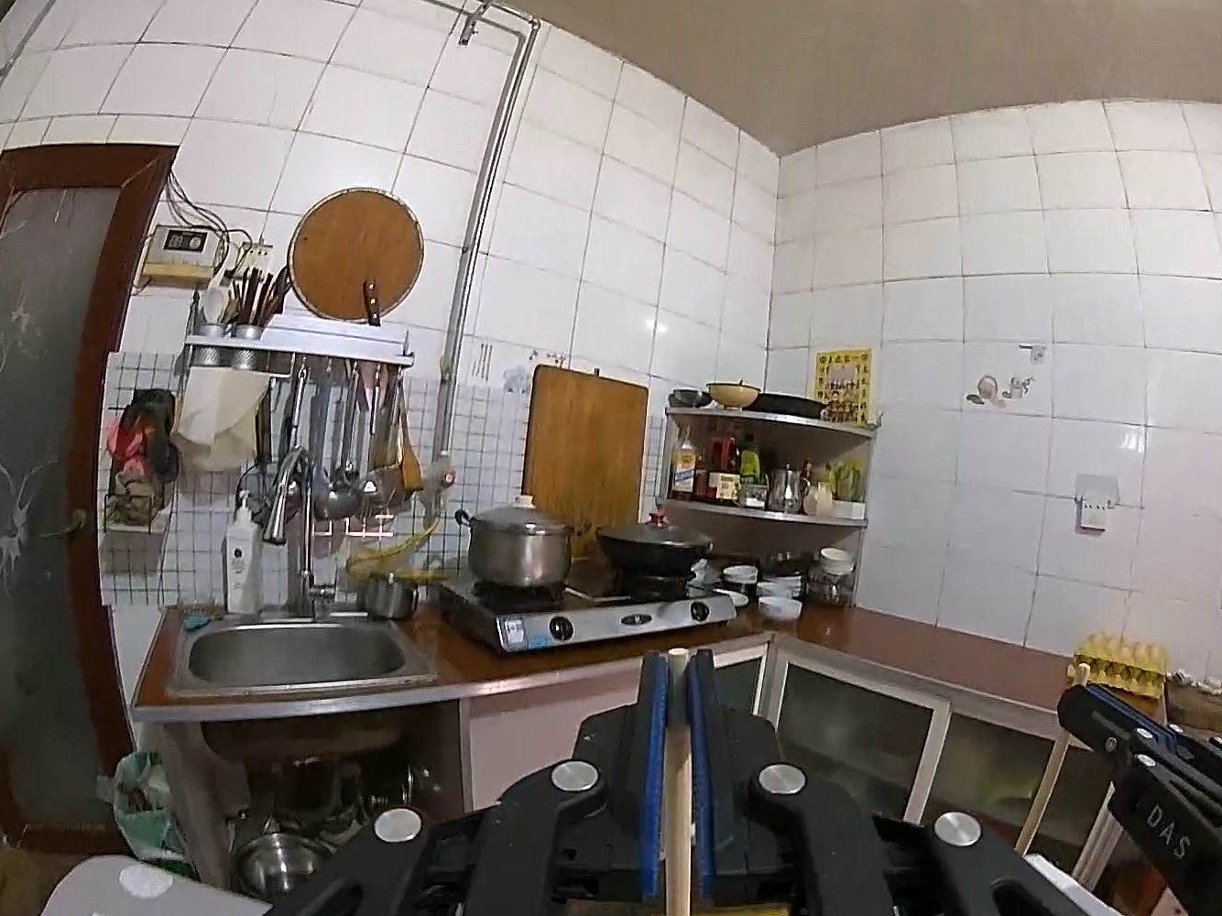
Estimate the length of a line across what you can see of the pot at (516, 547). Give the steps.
Actual size ~ 23.7 cm
Edges: (469, 545), (570, 539)
Size in pixels = sqrt((570 - 469)**2 + (545 - 539)**2) = 101 px
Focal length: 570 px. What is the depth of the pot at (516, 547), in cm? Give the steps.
Distance from the camera = focal length * actual size / size in pixels = 570 * 23.7 / 101 = 133.8 cm
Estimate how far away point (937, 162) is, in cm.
169.2
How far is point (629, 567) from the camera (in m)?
1.520
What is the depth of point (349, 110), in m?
1.031
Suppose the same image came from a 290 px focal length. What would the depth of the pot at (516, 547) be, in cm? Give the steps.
Distance from the camera = focal length * actual size / size in pixels = 290 * 23.7 / 101 = 68.0 cm
